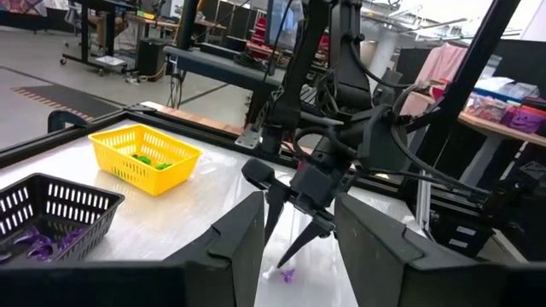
Query: From the fingertips, how far forward (along the gripper axis) is the black basket at (60, 205)? Roughly is fine.
Result: 0.20 m
Query: From the wrist camera view, is the black basket at (60, 205) on the gripper's left side? (Y/N)
Result: Y
Query: What vertical offset, in the gripper frame, lies between the black basket at (60, 205) and the gripper's approach axis? Roughly is fine.
Result: 0.12 m down
